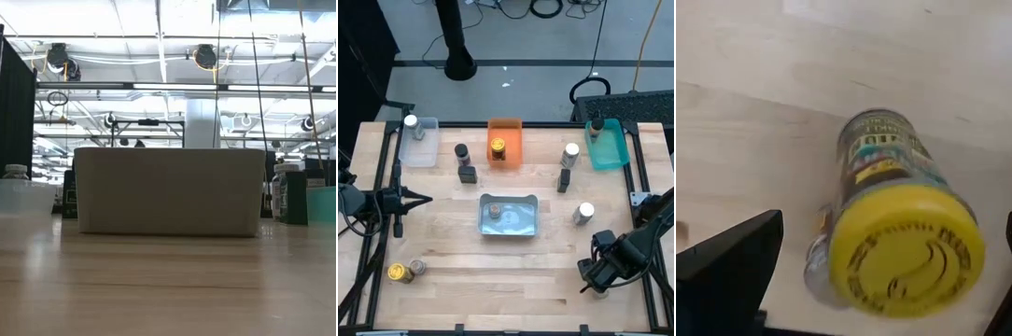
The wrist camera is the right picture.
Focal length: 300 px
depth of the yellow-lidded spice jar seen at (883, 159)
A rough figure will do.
Around 4 inches
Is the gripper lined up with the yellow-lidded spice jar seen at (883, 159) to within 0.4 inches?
No
